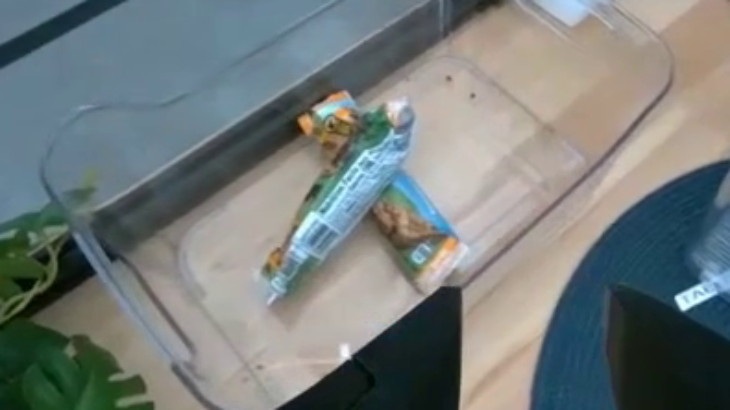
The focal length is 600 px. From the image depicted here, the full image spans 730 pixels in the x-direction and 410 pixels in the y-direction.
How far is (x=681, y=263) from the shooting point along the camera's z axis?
1.062 feet

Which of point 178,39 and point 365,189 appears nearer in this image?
point 365,189

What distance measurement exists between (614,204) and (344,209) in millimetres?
165

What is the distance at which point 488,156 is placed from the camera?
373 millimetres

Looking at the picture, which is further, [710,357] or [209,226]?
[209,226]

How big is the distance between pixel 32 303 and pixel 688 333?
34.4 centimetres

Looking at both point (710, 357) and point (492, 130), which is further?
point (492, 130)

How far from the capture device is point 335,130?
362mm

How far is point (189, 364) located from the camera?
0.330 metres

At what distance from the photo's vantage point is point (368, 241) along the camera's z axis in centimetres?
35.2

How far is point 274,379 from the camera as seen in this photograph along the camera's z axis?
0.320 meters

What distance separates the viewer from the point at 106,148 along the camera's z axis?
1.232ft

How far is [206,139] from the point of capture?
14.67 inches

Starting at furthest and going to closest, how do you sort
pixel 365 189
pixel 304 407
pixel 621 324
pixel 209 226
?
pixel 209 226, pixel 365 189, pixel 621 324, pixel 304 407

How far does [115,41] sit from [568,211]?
5.008ft

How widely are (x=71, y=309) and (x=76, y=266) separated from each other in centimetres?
2.3

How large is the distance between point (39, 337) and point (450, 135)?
0.791 ft

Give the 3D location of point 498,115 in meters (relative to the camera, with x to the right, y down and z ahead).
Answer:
(0.088, -0.059, 0.387)

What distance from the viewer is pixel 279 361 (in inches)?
12.80

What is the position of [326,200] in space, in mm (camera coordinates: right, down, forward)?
(-19, -2, 317)

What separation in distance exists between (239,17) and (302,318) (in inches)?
56.10

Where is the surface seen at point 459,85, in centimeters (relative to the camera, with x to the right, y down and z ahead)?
(6.4, -8.1, 40.1)

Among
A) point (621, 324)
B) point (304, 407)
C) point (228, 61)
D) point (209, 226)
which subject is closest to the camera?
point (304, 407)
